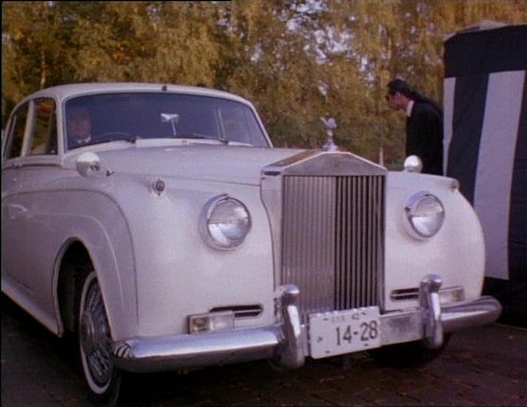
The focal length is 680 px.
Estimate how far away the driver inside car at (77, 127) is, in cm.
423.0
